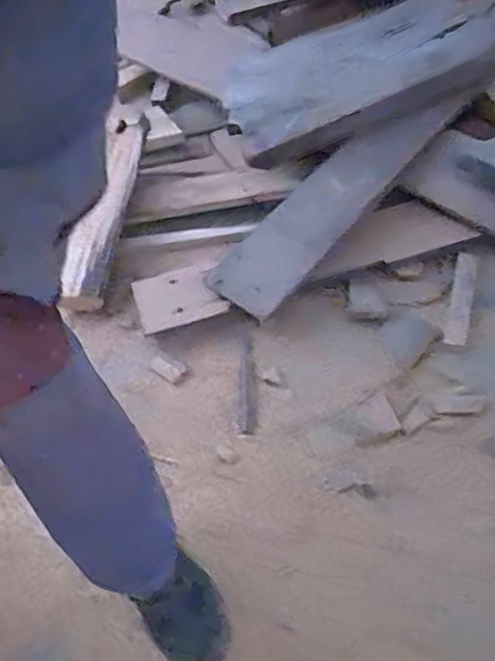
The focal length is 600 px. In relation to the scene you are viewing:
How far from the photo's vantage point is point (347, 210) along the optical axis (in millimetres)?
1280

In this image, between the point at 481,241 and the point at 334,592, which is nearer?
the point at 334,592

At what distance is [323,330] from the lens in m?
1.171

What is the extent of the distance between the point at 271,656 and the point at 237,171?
1.008 m

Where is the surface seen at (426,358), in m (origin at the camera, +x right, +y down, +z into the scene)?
(0.337, 0.053, 1.122)

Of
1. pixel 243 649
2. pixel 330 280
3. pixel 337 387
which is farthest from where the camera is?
pixel 330 280

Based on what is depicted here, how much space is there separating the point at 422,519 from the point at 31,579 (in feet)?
2.050

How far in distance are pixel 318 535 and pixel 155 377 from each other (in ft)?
1.413

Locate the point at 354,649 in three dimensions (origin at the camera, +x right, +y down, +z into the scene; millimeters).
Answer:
(155, 460, 857)

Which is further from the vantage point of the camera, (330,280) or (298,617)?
(330,280)

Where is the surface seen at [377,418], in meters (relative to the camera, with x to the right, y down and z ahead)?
(0.228, 0.154, 1.042)

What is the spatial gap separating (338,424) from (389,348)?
0.631 ft

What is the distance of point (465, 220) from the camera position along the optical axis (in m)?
1.217

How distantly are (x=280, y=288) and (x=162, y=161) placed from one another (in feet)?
1.922

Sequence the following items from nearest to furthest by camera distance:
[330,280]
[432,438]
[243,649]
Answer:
[243,649] → [432,438] → [330,280]

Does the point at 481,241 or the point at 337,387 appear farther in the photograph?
the point at 481,241

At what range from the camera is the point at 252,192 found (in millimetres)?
1376

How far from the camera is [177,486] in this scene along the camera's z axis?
39.48 inches

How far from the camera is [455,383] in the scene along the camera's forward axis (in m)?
1.058

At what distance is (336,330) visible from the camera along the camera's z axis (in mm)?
1167

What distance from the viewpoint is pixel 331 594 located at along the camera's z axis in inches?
35.26

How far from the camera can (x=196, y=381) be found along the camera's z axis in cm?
114.4

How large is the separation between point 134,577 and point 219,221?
88.3cm
